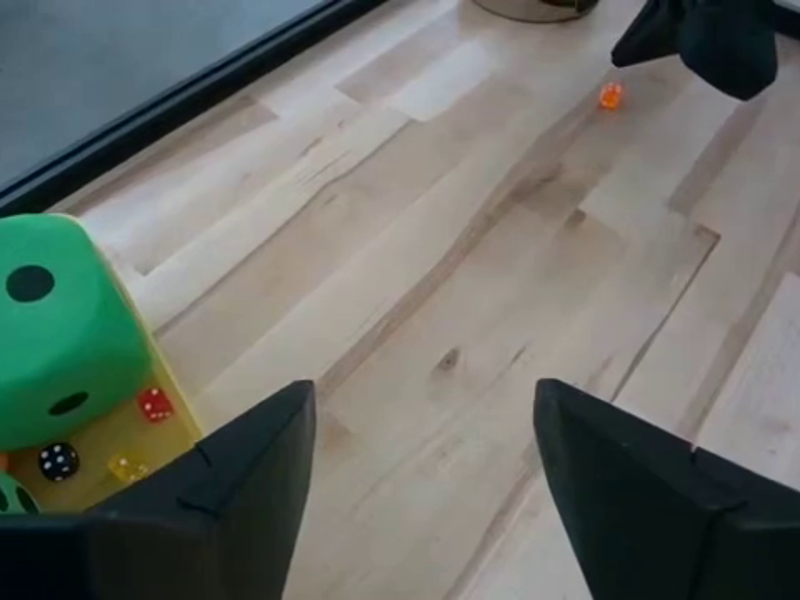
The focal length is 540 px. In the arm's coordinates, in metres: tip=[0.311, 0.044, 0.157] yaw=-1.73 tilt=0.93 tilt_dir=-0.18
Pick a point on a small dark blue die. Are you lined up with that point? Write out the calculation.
Small dark blue die: pixel (59, 457)
Going straight down, the gripper lands at: (393, 545)
Offset right in the picture ≈ -0.167 m
Offset up in the picture ≈ 0.038 m
Picture right, in the arm's axes = (cos(yaw), sin(yaw)) = (cos(-1.73), sin(-1.73)) = (-0.159, -0.987)
Picture up, in the arm's axes = (-sin(yaw), cos(yaw)) = (0.987, -0.159)
Move = offset right · picture right + offset up · picture up = -0.167 · (-0.159, -0.987) + 0.038 · (0.987, -0.159) = (0.064, 0.159) m
Goal = tip + move = (0.311, 0.044) + (0.064, 0.159) = (0.375, 0.203) m
Distance to move = √(0.064² + 0.159²) = 0.171 m
Lined up (within 0.02 m)? 0.171 ≥ 0.02, so no
